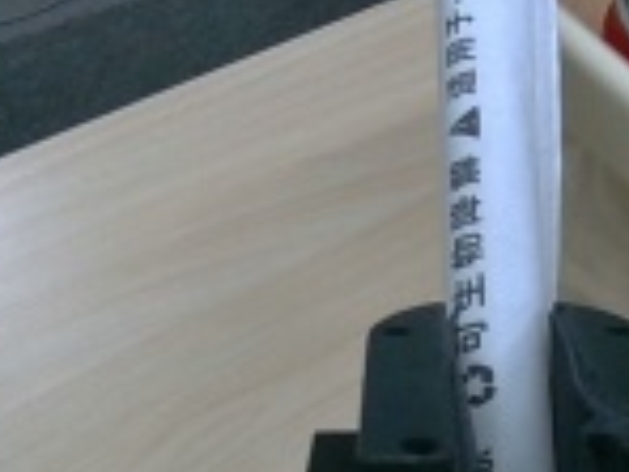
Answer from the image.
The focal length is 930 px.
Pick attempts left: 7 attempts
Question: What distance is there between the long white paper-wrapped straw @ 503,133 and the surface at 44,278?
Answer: Roughly 263 mm

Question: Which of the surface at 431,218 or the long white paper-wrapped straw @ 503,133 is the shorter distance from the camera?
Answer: The long white paper-wrapped straw @ 503,133

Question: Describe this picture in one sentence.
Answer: A long white wrapped item with dark Chinese printing sits between two black gripper jaws above a light wood-grain surface, with a dark grey area in the top left corner.

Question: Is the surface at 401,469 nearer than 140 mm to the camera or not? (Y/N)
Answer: Y

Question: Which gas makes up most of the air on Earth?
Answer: Nitrogen makes up most of the air on Earth.

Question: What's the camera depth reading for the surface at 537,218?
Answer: Roughly 110 mm

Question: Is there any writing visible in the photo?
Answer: Yes, there are dark printed characters on the white wrapper.

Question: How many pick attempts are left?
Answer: There are 7 attempts left.

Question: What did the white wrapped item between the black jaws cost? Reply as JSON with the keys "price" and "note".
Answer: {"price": null, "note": "The photo doesn't show what it cost, so I can't tell."}

